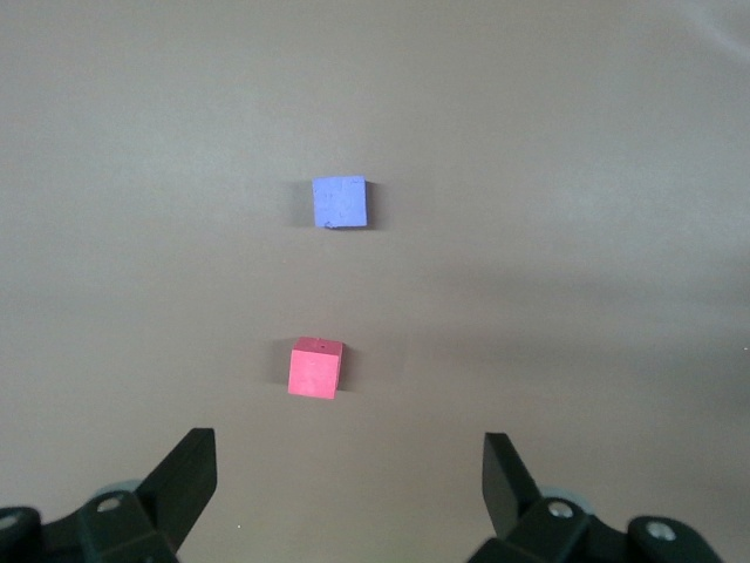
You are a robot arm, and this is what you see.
Query: For this image, determine the depth of the purple-blue block. (Unit: centimetres) Tell me briefly.
Result: 54.2 cm from the camera.
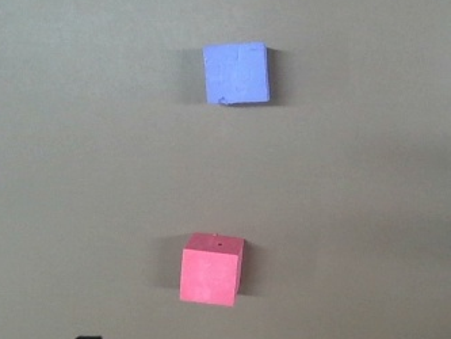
Query: For this image, determine the depth of the purple-blue block. (Unit: centimetres) Tell me briefly.
Result: 53.0 cm from the camera.
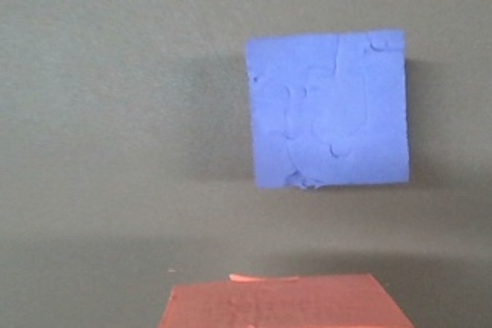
Query: For this image, determine the depth of the purple-blue block. (Unit: centimetres) Tell me briefly.
Result: 22.3 cm from the camera.
